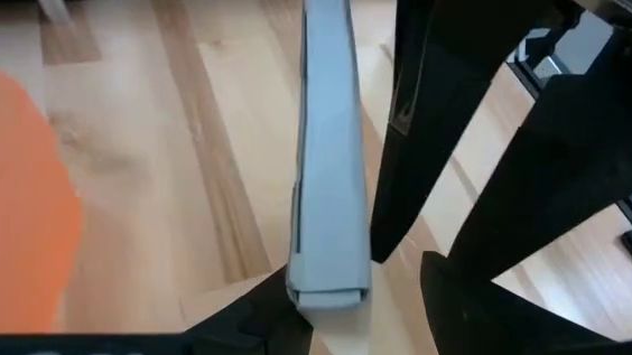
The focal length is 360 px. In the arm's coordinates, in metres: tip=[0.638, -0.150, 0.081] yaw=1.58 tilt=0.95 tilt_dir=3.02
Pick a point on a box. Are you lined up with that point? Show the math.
Box: at (331, 168)
Going straight down, the gripper lands at: (333, 332)
Gap right in the picture ~ -0.020 m
Gap up in the picture ~ 0.001 m
Picture right, in the arm's axes = (cos(yaw), sin(yaw)) = (cos(1.58), sin(1.58)) = (-0.009, 1.000)
Picture up, in the arm's axes = (-sin(yaw), cos(yaw)) = (-1.000, -0.009)
Move = gap right * picture right + gap up * picture up = -0.020 * (-0.009, 1.000) + 0.001 * (-1.000, -0.009) = (-0.001, -0.020) m
New position = tip + move = (0.638, -0.150) + (-0.001, -0.020) = (0.637, -0.170) m
Distance to move = sqrt((-0.001)**2 + (-0.020)**2) = 0.02002 m
Lined up (within 0.02 m)? 0.02002 >= 0.02, so no
